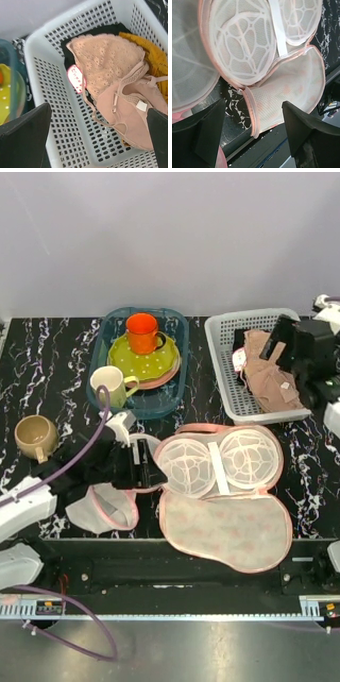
Find which of the white basket located at (58, 96) and the mustard garment located at (149, 57) is closer to the robot's fingertips.
The mustard garment is nearer.
Is the black garment located at (108, 29) less than 500 millimeters from the gripper's fingertips? Yes or no?
yes
